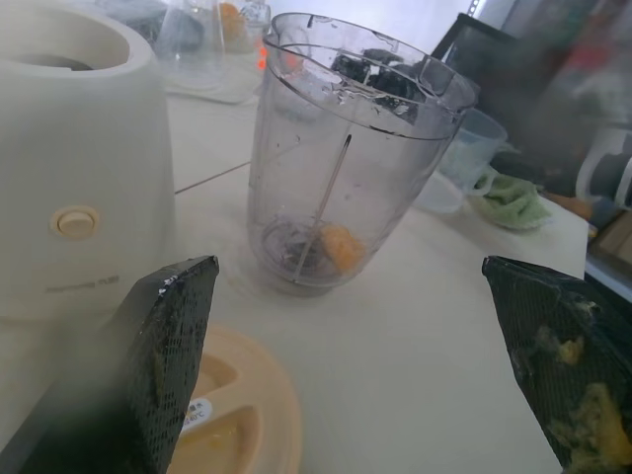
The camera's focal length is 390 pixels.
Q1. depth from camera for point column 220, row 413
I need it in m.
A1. Depth: 0.194 meters.

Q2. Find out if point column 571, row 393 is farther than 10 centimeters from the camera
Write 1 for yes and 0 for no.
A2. 0

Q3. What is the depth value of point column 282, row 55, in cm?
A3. About 19.8 centimeters from the camera.

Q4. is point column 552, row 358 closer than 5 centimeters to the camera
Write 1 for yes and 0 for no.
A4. 0

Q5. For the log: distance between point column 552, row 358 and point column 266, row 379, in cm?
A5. Estimated: 17.3 centimeters.

